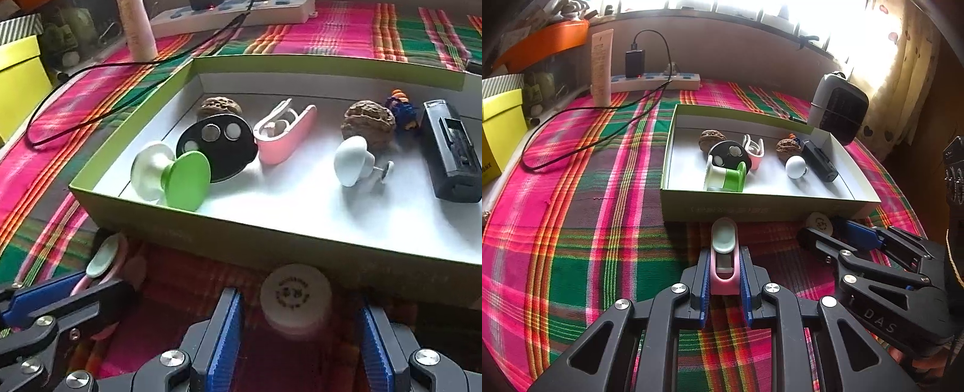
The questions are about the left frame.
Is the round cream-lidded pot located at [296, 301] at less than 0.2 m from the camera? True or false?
true

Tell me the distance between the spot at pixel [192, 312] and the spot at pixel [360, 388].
0.078 m

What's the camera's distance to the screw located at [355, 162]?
0.149 m

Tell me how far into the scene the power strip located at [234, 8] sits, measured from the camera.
0.394 m

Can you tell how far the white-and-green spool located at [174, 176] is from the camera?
0.155 m

